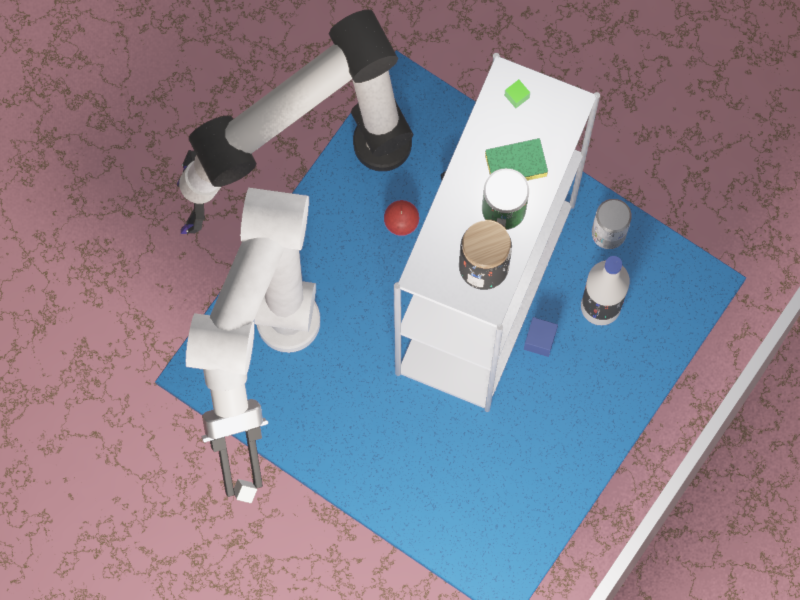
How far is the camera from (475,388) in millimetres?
4788

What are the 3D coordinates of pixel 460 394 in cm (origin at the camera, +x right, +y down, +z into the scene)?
(11.3, 17.6, 478.5)

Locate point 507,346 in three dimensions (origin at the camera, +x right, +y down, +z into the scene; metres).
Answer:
(0.202, 0.087, 4.807)

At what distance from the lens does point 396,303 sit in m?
4.273

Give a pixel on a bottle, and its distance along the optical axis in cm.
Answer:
(605, 291), 463.0 cm

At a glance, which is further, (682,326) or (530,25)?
(530,25)

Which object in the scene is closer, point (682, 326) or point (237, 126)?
point (237, 126)

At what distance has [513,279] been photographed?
164.63 inches

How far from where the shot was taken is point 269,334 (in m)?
4.790

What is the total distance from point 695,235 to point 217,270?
1.031 m

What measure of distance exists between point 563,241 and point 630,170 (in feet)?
2.384

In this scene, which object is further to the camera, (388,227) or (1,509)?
(1,509)

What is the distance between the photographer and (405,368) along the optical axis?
4.797 m

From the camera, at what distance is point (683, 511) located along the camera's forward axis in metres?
5.367

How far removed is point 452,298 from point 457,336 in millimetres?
319

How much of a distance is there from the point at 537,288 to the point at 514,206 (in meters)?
0.761

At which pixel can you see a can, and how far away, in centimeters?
(611, 223), 475.3 centimeters

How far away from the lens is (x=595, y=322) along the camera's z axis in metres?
4.817

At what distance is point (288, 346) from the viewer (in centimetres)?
478.5
